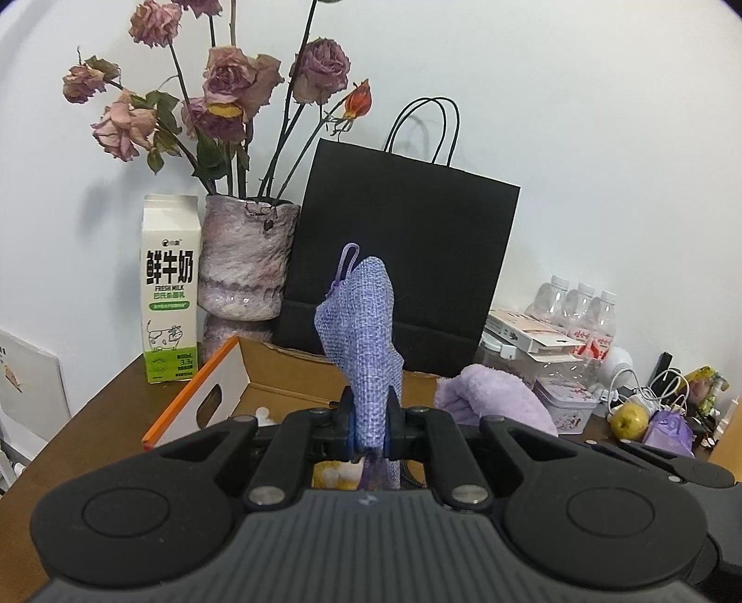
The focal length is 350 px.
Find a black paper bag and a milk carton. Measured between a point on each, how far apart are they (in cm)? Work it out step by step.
Black paper bag: at (404, 279), depth ≈ 41.5 cm
Milk carton: at (169, 297), depth ≈ 36.2 cm
Difference across the image ≈ 27.9 cm
Depth difference = 41.5 − 36.2 = 5.3 cm
Total distance = √(difference across the image² + depth difference²) = √(27.9² + 5.3²) = 28.4 cm
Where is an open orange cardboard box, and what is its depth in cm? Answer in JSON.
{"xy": [204, 399], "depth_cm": 31.3}
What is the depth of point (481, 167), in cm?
48.1
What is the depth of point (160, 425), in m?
0.227
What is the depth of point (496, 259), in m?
0.398
